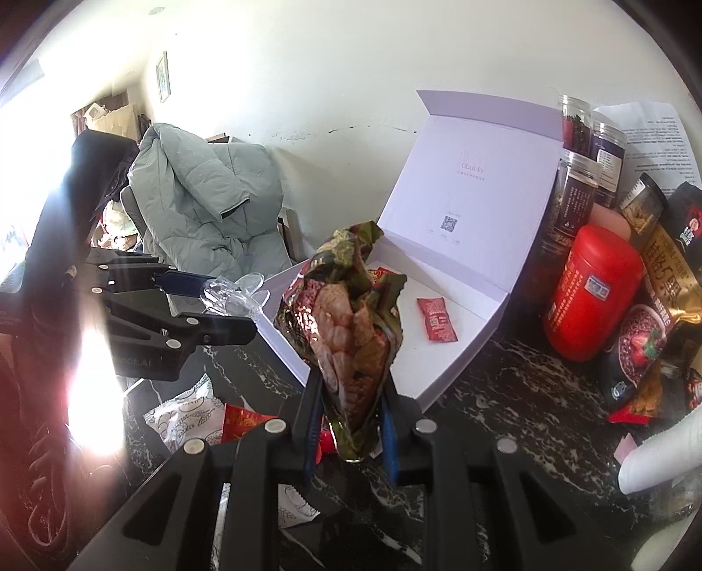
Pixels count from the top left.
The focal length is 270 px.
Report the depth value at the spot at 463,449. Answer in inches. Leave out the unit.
2.5
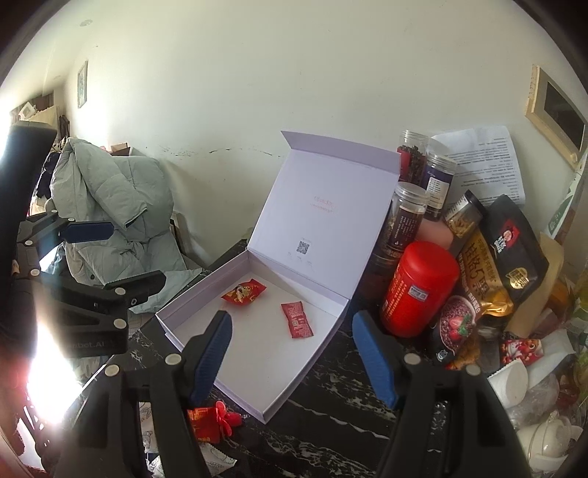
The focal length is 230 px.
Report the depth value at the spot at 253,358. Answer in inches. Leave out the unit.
12.6
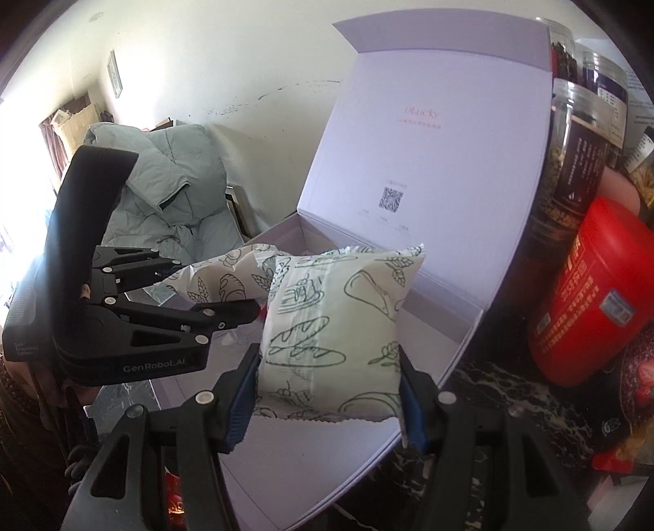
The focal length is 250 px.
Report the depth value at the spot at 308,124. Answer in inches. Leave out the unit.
17.1
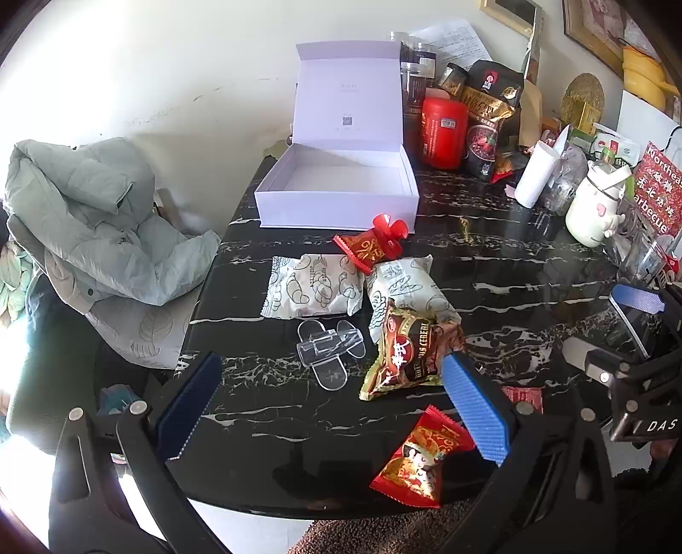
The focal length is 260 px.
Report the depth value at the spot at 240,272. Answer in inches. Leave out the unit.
13.2
